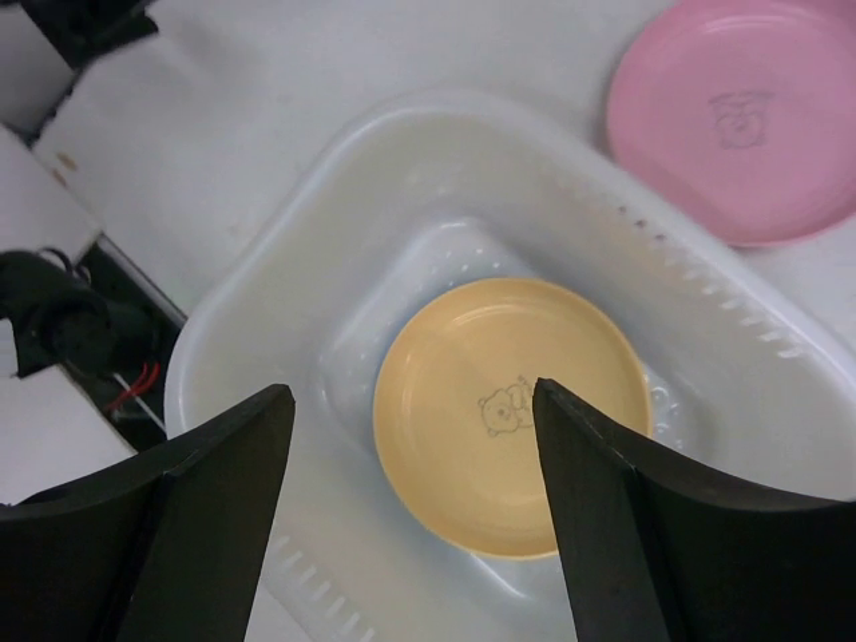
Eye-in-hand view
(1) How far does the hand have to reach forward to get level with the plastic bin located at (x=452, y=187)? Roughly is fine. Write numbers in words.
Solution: Two hundred twenty-nine millimetres.
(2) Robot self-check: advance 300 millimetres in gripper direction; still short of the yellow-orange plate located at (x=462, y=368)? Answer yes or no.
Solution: No.
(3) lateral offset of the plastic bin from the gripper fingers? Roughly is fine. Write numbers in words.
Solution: Right: twenty-two millimetres.
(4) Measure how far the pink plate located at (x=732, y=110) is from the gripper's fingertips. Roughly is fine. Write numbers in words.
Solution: Three hundred seventy-eight millimetres.
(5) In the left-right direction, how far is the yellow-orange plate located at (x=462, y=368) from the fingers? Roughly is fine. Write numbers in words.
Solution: Right: thirty millimetres.
